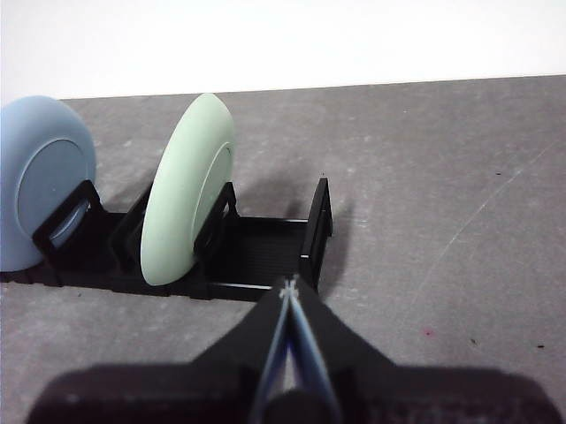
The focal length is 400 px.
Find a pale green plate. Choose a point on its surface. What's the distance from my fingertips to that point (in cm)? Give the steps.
Where the fingertips would meet: at (289, 287), depth ≈ 13.4 cm
Pale green plate: at (195, 167), depth ≈ 32.5 cm
Ahead = object depth - fingertip depth = 32.5 - 13.4 = 19.1 cm
Right of the fingertips ≈ -7.7 cm
Down from the fingertips ≈ -6.1 cm
Total distance = √(ahead² + right² + down²) = √(19.1² + (-7.7)² + (-6.1)²) = 21.5 cm
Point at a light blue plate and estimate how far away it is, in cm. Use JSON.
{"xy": [48, 147], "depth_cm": 41.9}
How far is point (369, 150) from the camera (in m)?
0.59
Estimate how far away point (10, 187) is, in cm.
38.6
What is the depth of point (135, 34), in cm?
78.7
